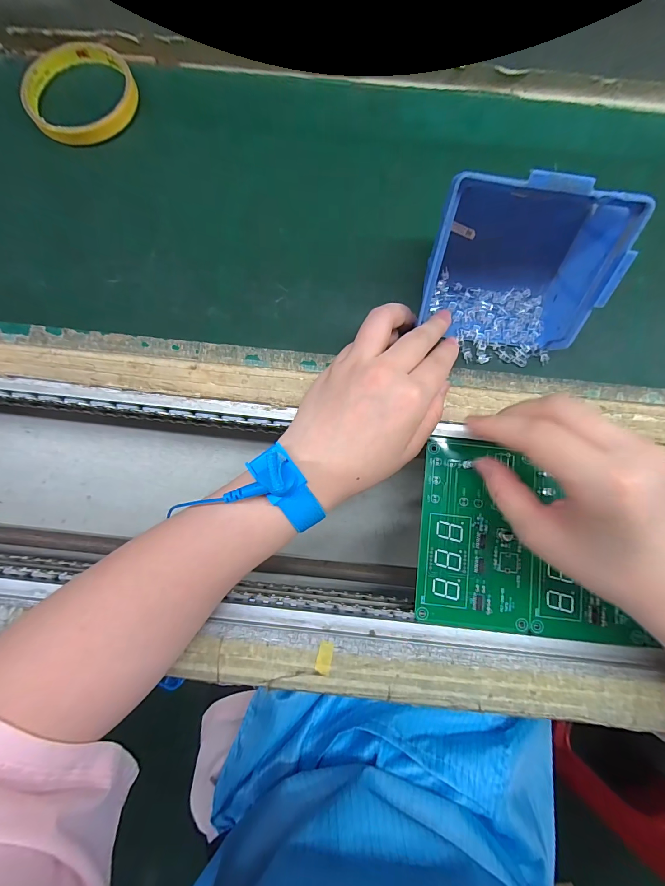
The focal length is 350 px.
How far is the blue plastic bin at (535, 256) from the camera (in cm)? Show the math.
Opposite edges: (428, 261), (634, 261)
Physical size ≈ 12.9 cm
Apparent size = 634 − 428 = 206 px
Distance from the camera = focal length × physical size ÷ apparent size = 350 × 12.9 ÷ 206 = 21.9 cm
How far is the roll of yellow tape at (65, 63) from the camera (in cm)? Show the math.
Opposite edges: (20, 94), (139, 94)
Physical size ≈ 9.3 cm
Apparent size = 139 − 20 = 119 px
Distance from the camera = focal length × physical size ÷ apparent size = 350 × 9.3 ÷ 119 = 27.4 cm
